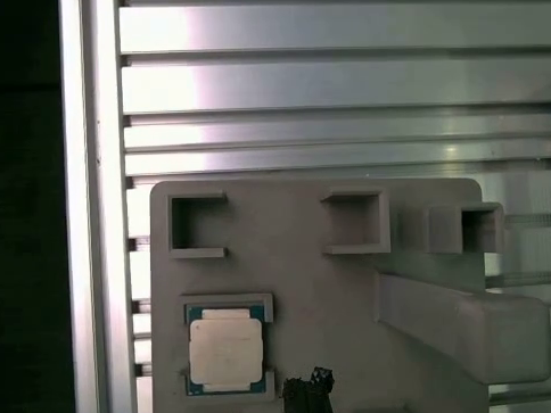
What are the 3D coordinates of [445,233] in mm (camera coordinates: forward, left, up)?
(269, -102, -16)

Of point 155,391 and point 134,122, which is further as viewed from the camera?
point 134,122

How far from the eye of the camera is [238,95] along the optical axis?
299 millimetres

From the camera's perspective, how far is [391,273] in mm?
292

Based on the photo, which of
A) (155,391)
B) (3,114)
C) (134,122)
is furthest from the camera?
(3,114)

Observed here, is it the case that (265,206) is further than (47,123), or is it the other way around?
(47,123)

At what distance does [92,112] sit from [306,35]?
149mm

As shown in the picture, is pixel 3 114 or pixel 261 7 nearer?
pixel 261 7

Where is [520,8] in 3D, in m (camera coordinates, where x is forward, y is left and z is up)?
(0.319, -0.173, 0.140)

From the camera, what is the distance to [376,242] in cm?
26.2

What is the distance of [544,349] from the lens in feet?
0.50

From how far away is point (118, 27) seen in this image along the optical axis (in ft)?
0.97

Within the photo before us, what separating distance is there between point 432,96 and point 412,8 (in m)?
0.06

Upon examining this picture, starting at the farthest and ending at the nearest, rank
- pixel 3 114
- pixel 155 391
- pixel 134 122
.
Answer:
pixel 3 114 → pixel 134 122 → pixel 155 391

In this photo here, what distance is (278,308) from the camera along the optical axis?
0.28m

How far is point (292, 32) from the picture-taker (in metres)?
0.30

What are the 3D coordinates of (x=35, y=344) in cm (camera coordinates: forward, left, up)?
(106.4, 57.5, -33.1)

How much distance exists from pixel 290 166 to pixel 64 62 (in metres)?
0.16

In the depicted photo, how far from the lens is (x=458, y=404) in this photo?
0.29 meters

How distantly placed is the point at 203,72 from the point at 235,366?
7.39 inches

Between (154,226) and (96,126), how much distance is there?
0.08 meters

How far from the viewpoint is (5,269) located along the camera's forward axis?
3.522 feet

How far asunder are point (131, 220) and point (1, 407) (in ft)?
3.47
